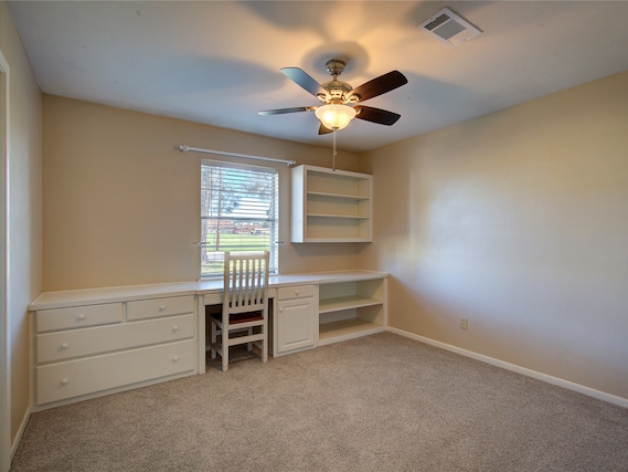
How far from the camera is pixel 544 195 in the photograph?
2.79 meters

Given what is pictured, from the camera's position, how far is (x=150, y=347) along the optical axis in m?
2.81

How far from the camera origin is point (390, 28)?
1907 mm

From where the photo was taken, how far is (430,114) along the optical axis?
3.24 meters

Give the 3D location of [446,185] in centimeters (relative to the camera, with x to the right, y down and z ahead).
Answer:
(147, -56, 362)

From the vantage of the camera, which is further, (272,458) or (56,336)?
(56,336)

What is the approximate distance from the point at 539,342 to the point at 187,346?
307 centimetres

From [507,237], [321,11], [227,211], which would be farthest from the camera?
[227,211]

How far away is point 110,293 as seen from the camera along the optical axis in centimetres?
284

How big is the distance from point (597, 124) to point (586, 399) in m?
2.10

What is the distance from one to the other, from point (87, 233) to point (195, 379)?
162cm

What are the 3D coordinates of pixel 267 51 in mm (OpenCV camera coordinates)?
(-298, -1198, 2174)

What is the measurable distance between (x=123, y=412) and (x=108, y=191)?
1.90 meters

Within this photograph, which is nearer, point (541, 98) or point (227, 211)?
point (541, 98)

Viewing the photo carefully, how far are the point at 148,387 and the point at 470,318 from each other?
3.05 m

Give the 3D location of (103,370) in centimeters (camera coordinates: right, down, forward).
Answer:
(-162, 104, 262)

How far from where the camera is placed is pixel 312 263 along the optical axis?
4.41 m

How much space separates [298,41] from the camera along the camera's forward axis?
81.0 inches

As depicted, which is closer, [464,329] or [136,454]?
[136,454]

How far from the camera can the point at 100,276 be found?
310 cm

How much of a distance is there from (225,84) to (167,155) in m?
1.17

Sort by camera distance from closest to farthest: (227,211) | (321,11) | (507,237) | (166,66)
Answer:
(321,11)
(166,66)
(507,237)
(227,211)

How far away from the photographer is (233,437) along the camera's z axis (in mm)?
2084
